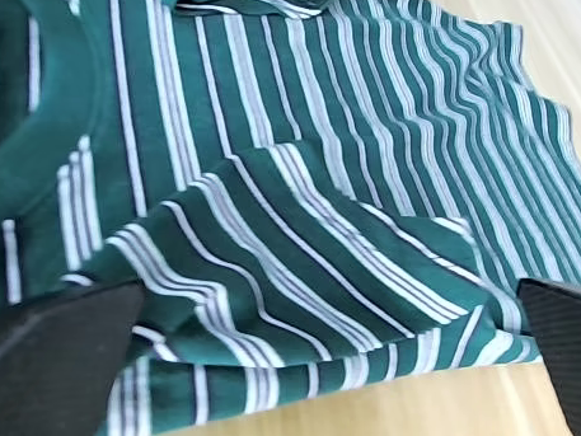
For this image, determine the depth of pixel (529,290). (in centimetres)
It's about 8.6 centimetres away.
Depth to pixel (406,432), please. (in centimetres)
It's about 15.2 centimetres away.
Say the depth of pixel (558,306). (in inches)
3.0 inches.
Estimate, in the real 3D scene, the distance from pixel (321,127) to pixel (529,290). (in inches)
They're about 5.9 inches apart.
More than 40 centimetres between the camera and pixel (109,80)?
No.
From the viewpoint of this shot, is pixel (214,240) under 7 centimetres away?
No.
